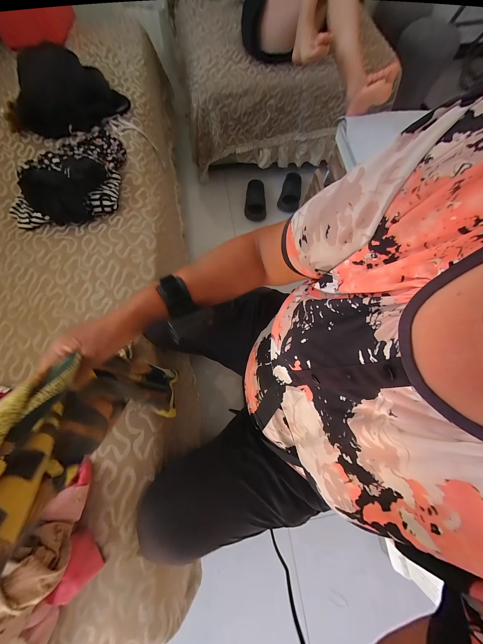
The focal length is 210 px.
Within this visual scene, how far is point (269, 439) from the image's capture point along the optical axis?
363 millimetres

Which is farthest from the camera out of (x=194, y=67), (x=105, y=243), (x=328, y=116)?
(x=328, y=116)

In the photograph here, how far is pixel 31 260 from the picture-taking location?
1.709 ft

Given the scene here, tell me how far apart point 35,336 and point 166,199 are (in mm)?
570

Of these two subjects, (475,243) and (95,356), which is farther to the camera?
(95,356)

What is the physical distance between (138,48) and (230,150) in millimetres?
457

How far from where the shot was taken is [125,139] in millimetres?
624

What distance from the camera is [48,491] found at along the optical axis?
0.618 feet

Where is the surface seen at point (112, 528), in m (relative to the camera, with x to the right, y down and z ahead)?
(-0.233, 0.372, 0.373)

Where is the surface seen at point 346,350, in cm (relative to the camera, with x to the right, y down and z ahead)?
(11.3, 3.0, 22.3)

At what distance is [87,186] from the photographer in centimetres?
52.2

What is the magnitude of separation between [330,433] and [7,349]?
651 millimetres

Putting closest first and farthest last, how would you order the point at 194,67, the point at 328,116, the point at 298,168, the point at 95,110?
the point at 95,110 < the point at 194,67 < the point at 328,116 < the point at 298,168

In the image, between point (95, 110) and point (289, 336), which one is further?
point (95, 110)

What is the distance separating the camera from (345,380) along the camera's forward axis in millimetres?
217

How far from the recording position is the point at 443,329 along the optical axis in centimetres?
15.1

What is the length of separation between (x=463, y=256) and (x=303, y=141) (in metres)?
1.04

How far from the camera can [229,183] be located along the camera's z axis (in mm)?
1003

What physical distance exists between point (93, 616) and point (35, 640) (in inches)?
2.85

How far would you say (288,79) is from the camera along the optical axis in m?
0.68

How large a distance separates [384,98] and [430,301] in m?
0.76

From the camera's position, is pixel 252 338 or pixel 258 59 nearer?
pixel 252 338

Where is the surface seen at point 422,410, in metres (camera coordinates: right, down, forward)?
(0.141, 0.068, 0.161)
